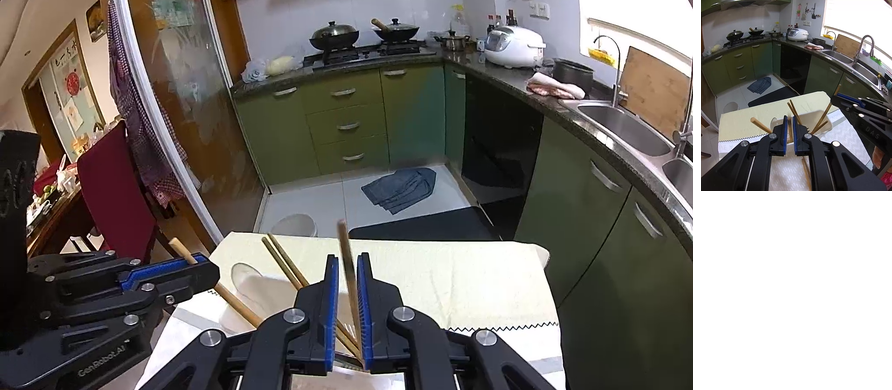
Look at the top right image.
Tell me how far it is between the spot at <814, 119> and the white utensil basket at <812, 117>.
0.9 centimeters
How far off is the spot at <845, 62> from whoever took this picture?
95.9 centimeters
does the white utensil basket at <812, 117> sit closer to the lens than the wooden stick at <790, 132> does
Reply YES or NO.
NO
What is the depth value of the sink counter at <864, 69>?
84.4 centimeters
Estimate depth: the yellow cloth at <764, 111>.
38.7 centimeters
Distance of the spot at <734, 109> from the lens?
97.4 centimeters
